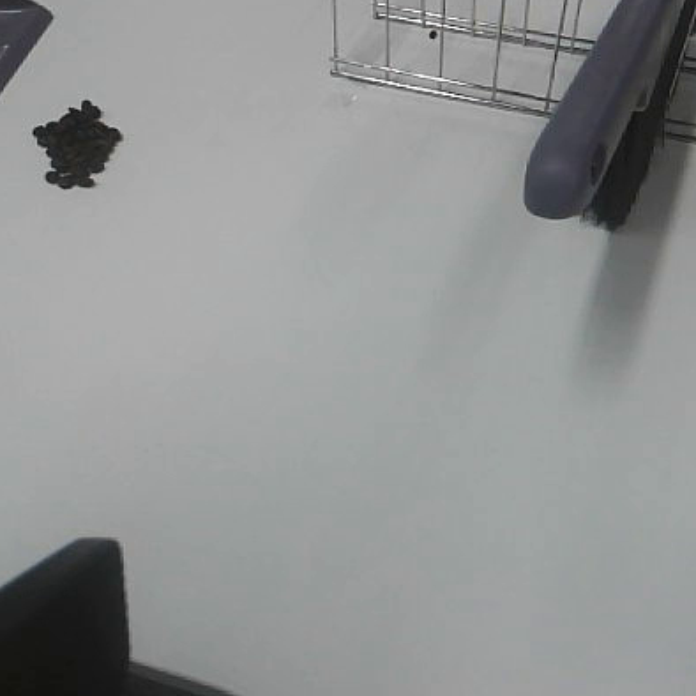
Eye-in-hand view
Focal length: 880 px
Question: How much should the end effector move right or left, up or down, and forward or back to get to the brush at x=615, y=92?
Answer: Seen from the gripper's frame, the fingertips reach the brush at x=615, y=92 by moving 7.6 cm to the right, 4.9 cm up and 28.3 cm forward.

